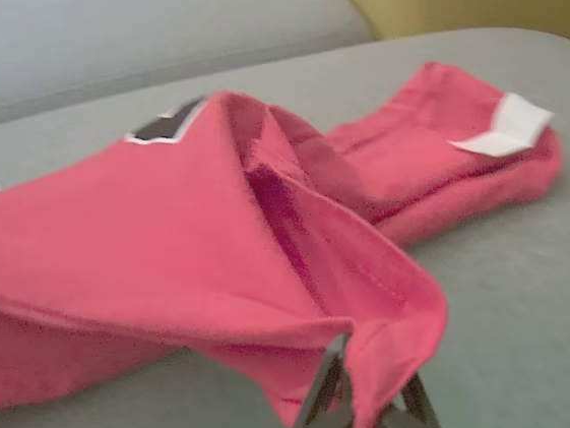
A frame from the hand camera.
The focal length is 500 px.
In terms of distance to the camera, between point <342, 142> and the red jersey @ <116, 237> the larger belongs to point <342, 142>.
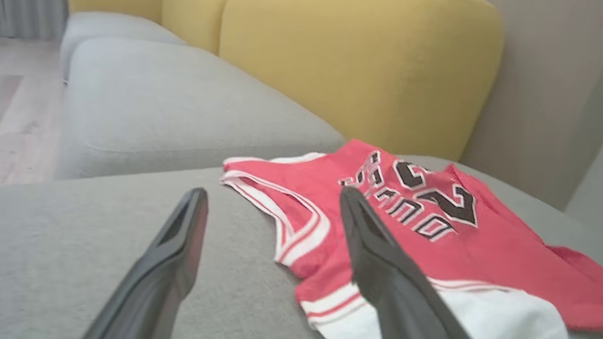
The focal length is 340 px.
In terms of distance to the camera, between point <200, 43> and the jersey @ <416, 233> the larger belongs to point <200, 43>.
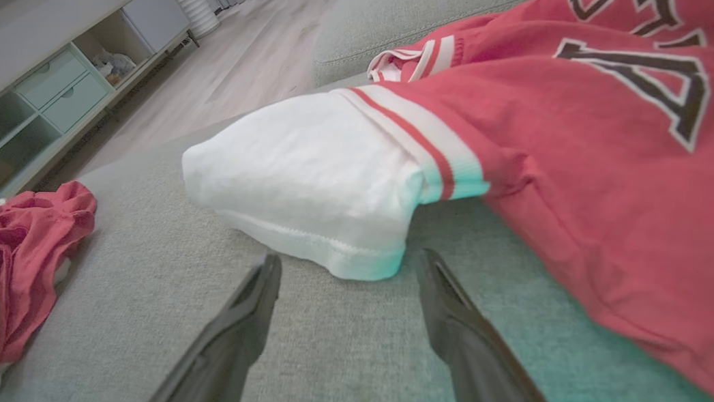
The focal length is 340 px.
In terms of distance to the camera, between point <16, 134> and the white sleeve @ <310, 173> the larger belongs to point <16, 134>.
